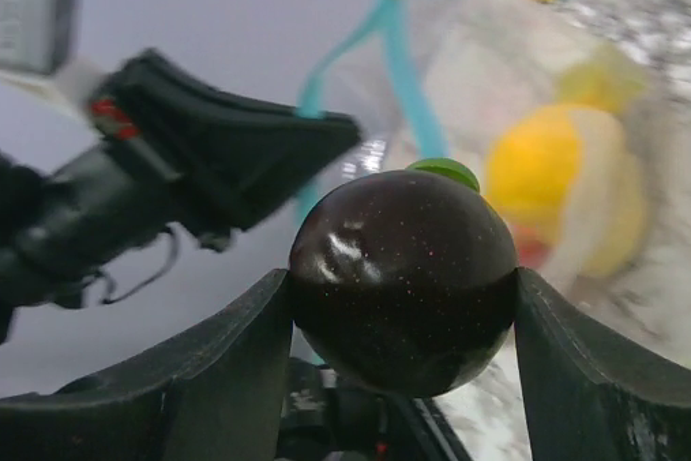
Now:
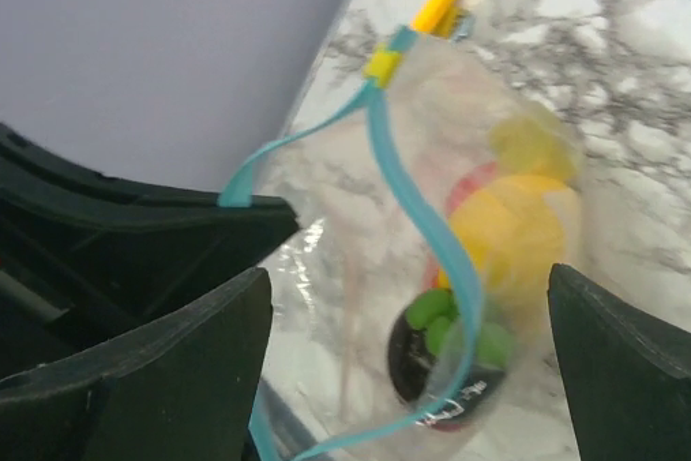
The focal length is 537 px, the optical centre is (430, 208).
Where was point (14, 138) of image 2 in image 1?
[158, 58]
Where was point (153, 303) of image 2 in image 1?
[245, 183]
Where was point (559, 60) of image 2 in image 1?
[654, 8]
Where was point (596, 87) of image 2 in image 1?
[688, 32]
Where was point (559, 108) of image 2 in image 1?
[649, 56]
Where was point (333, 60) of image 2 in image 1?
[456, 31]
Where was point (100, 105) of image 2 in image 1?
[264, 74]
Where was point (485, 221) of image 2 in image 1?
[526, 140]
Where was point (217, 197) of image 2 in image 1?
[295, 109]
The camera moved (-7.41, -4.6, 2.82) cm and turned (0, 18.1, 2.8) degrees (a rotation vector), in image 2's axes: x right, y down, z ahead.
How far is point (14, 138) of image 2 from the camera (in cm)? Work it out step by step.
In image 1: (158, 58)
Lens distortion: small
Without the rotation = (158, 58) rotated by (0, -18.1, -2.8) degrees = (-116, 40)
Shift in x = -116 - 14 = -130 px
Pixels from centre = -116 - 430 = -546 px
Depth = (focal length * move right - pixels from centre * move ahead) / shift = (537 * (-7.41) - (-546) * 2.82) / (-130) = (-3979.17 - (-1539.72)) / (-130) = -2439.45 / (-130) = 18.8 cm
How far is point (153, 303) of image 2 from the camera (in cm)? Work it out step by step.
In image 1: (245, 183)
Lens distortion: small
Without the rotation = (245, 183) rotated by (0, -18.1, -2.8) degrees = (23, 194)
Shift in x = 23 - 153 = -130 px
Pixels from centre = 23 - 430 = -407 px
Depth = (focal length * move right - pixels from centre * move ahead) / shift = (537 * (-7.41) - (-407) * 2.82) / (-130) = (-3979.17 - (-1147.74)) / (-130) = -2831.43 / (-130) = 21.8 cm
